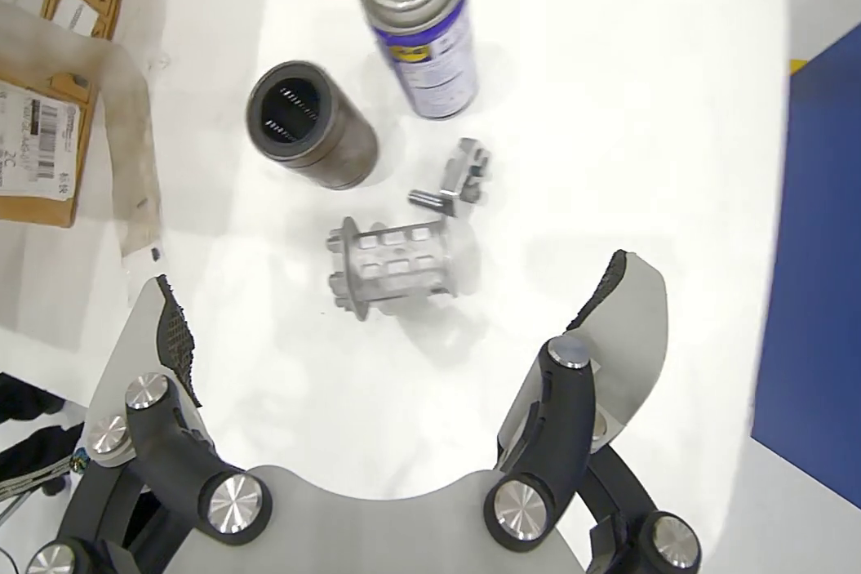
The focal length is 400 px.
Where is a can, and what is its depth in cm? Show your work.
Location: (421, 42)
Endpoints: (377, 39), (469, 16)
Apparent size = sqrt((469 - 377)^2 + (39 - 16)^2) = 95 px
Real size ≈ 4.0 cm
Distance = focal length * real size / apparent size = 400 * 4.0 / 95 = 16.8 cm
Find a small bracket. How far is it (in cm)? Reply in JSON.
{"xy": [464, 176], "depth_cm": 21.1}
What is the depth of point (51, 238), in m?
0.316
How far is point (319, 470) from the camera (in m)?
0.246
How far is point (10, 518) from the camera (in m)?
1.204
